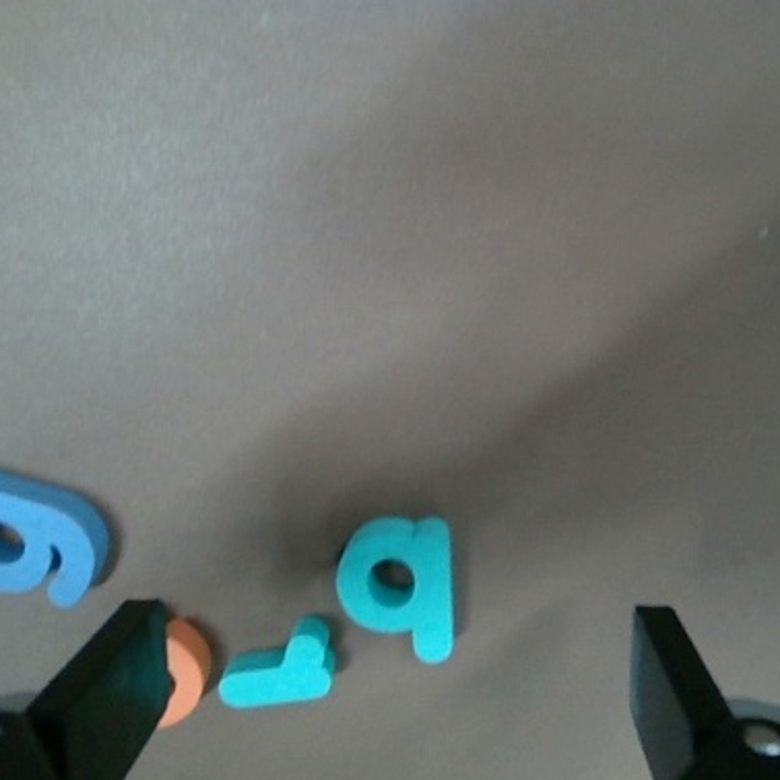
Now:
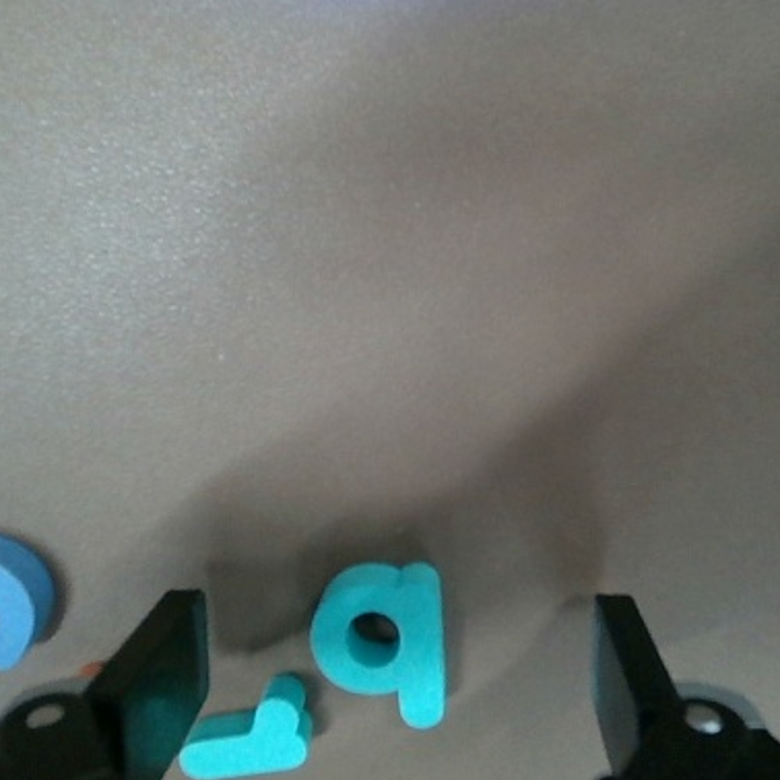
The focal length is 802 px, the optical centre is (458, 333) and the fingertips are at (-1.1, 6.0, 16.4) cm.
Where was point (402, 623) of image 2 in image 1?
[417, 569]
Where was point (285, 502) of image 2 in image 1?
[316, 462]
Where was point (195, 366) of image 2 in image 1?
[239, 342]
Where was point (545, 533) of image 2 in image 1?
[544, 493]
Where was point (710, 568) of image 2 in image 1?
[689, 526]
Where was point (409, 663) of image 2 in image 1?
[422, 605]
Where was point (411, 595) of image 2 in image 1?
[425, 545]
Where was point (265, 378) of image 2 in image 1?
[300, 353]
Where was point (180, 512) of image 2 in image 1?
[223, 471]
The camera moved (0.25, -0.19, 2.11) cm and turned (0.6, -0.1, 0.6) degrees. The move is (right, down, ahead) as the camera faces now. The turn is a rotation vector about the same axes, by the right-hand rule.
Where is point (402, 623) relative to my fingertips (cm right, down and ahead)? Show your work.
In image 1: (417, 569)
Lens distortion: small
Without the rotation = (417, 569) rotated by (-0.6, 0.1, -0.6) degrees = (421, 579)
Shift in y = 579 - 623 = -44 px
Pixels from centre = 579 - 333 = 246 px
Depth = (focal length * move down - pixels from centre * move ahead) / shift = (802 * (-0.19) - 246 * 2.11) / (-44) = (-152.38 - 519.06) / (-44) = -671.44 / (-44) = 15.3 cm
Right of the camera = (x - centre x) * depth / focal length = (402 - 458) * 15.3 / 802 = -1.1 cm
Down from the camera = (y - centre y) * depth / focal length = (623 - 333) * 15.3 / 802 = 5.5 cm
From the fingertips = (right, down, depth) - fingertips = (-1.1, 5.5, 15.3) - (-1.1, 6.0, 16.4) = (0.0, -0.5, -1.1) cm
Is that point where the fingertips would close? yes
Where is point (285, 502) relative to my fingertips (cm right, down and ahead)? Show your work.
In image 1: (316, 462)
Lens distortion: small
Without the rotation = (316, 462) rotated by (-0.6, 0.1, -0.6) degrees = (319, 472)
Shift in x = 319 - 285 = 34 px
Pixels from centre = 319 - 458 = -139 px
Depth = (focal length * move right - pixels from centre * move ahead) / shift = (802 * 0.25 - (-139) * 2.11) / 34 = (200.5 - (-293.29)) / 34 = 493.79 / 34 = 14.5 cm
Right of the camera = (x - centre x) * depth / focal length = (285 - 458) * 14.5 / 802 = -3.1 cm
Down from the camera = (y - centre y) * depth / focal length = (502 - 333) * 14.5 / 802 = 3.1 cm
From the fingertips = (right, down, depth) - fingertips = (-3.1, 3.1, 14.5) - (-1.1, 6.0, 16.4) = (-2.0, -2.9, -1.9) cm
Is that point where the fingertips would close? no
